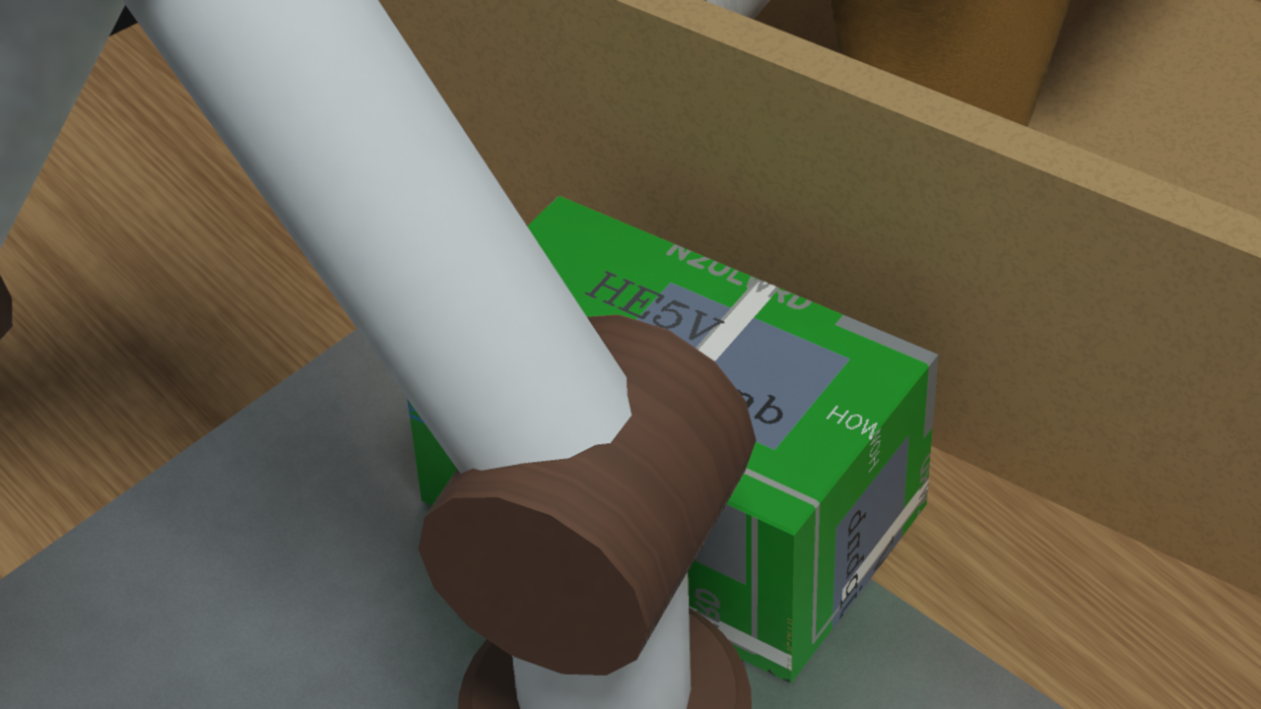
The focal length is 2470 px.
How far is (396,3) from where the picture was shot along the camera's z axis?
75.7cm

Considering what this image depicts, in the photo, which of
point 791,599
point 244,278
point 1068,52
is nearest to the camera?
point 791,599

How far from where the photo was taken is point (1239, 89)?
84.2 cm

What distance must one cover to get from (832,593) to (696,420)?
4.95 inches

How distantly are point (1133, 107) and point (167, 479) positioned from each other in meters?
0.346

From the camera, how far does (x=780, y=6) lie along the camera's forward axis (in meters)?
0.884

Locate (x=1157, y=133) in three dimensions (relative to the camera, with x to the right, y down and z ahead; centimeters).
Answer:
(17.6, -7.4, 82.7)

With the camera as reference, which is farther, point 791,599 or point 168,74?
point 168,74

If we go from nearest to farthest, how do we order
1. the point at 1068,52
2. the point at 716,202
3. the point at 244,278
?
the point at 716,202 < the point at 244,278 < the point at 1068,52

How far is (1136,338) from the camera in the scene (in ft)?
2.152

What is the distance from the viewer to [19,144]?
56.9 cm

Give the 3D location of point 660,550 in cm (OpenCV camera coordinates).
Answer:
(0.7, 4.4, 54.9)

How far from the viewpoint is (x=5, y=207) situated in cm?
59.9

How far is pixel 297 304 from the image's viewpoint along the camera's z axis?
2.582 feet

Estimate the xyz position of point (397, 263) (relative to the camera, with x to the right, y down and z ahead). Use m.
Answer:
(-0.049, -0.019, 0.520)

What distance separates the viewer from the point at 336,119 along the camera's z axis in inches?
19.85

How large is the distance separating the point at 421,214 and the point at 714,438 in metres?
0.095

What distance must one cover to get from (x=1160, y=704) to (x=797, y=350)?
0.448ft

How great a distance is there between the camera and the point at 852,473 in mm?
650

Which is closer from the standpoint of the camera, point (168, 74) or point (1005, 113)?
point (1005, 113)

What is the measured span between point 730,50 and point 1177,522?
0.595 feet

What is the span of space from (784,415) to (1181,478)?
11.4 cm

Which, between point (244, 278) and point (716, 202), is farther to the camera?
point (244, 278)
